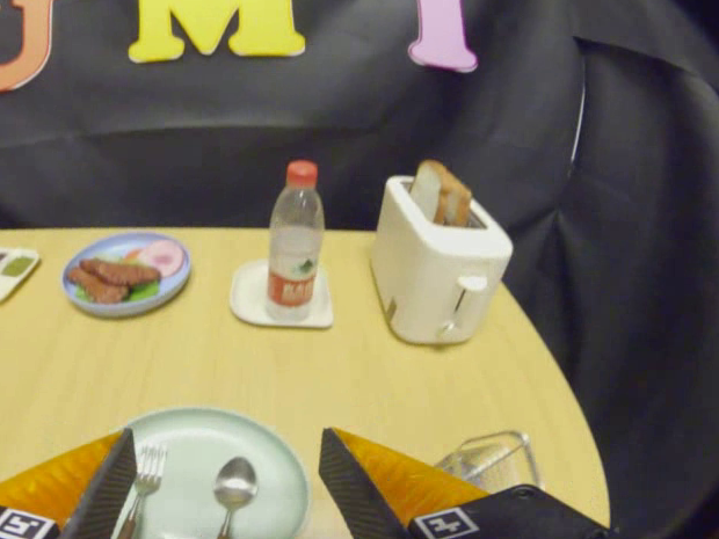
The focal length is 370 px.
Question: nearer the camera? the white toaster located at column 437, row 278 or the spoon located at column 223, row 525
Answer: the spoon

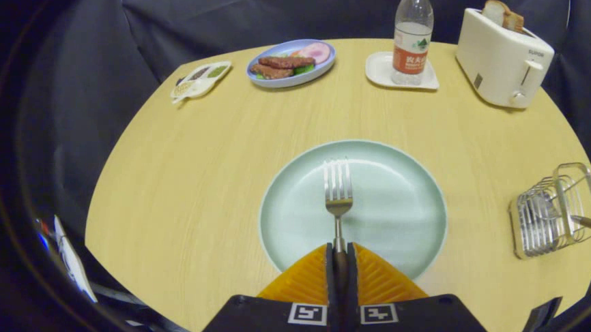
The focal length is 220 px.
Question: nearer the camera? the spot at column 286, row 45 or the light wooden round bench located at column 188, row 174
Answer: the light wooden round bench located at column 188, row 174

